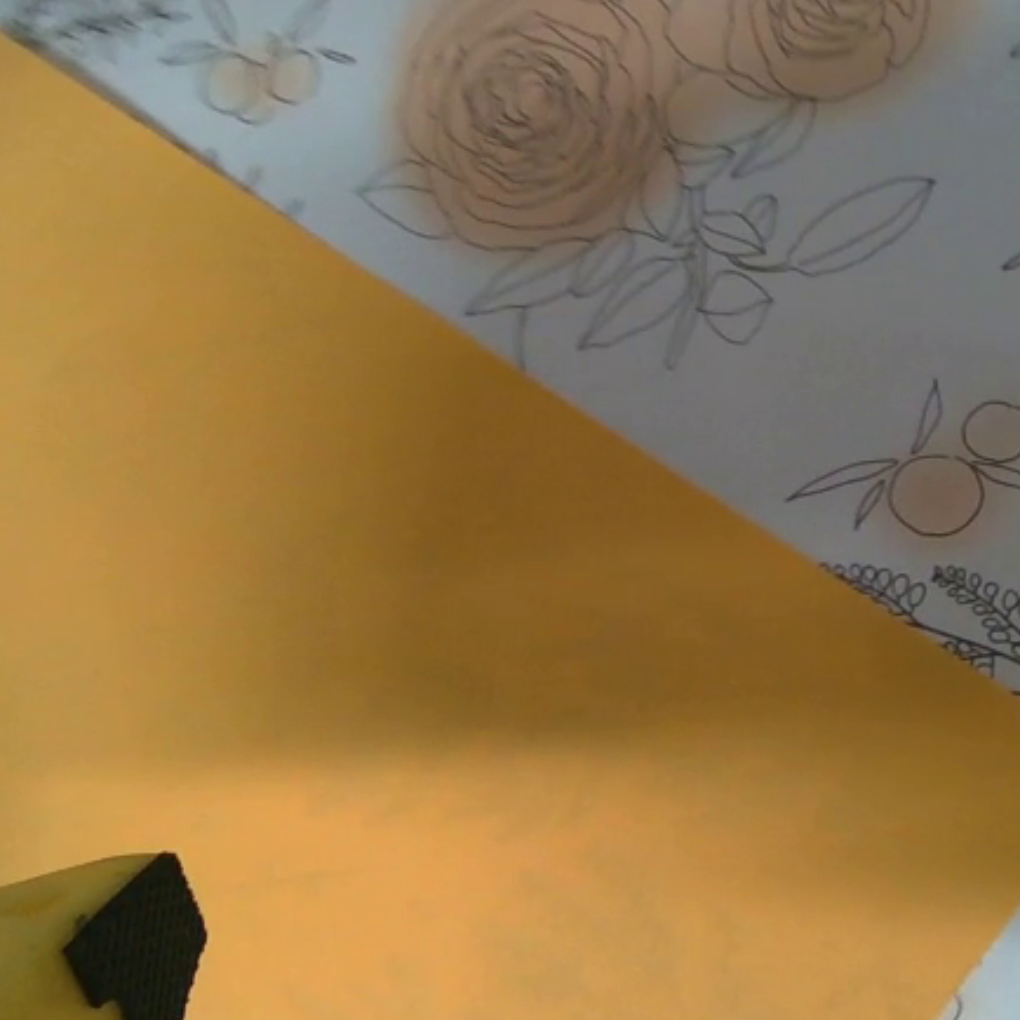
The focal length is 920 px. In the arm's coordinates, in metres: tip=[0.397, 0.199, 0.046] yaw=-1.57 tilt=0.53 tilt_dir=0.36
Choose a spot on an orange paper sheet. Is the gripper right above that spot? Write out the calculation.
Orange paper sheet: pixel (558, 800)
Spot straight below the gripper: (689, 820)
Error right in the picture ≈ -0.018 m
Error up in the picture ≈ 0.002 m
Picture right, in the arm's axes = (cos(yaw), sin(yaw)) = (cos(-1.57), sin(-1.57)) = (0.001, -1.000)
Picture up, in the arm's axes = (-sin(yaw), cos(yaw)) = (1.000, 0.001)
Move = error right × picture right + error up × picture up = -0.018 × (0.001, -1.000) + 0.002 × (1.000, 0.001) = (0.002, 0.018) m
Target = tip + move = (0.397, 0.199) + (0.002, 0.018) = (0.399, 0.217) m
Distance to move = √(0.002² + 0.018²) = 0.018 m
Lined up (within 0.02 m)? 0.018 < 0.02, so yes
